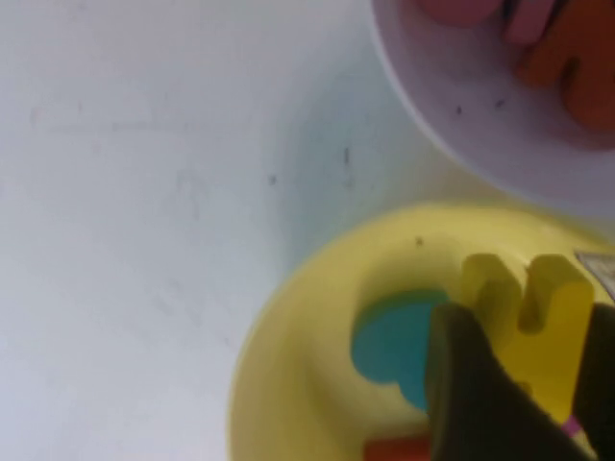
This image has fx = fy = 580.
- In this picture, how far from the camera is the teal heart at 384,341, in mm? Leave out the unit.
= 183
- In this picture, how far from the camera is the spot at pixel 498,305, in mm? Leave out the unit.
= 114
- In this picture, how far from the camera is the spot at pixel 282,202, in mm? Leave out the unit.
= 192
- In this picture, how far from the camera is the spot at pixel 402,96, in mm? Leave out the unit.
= 138
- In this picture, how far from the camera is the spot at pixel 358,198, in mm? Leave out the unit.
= 189
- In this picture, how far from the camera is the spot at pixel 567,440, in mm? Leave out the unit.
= 69
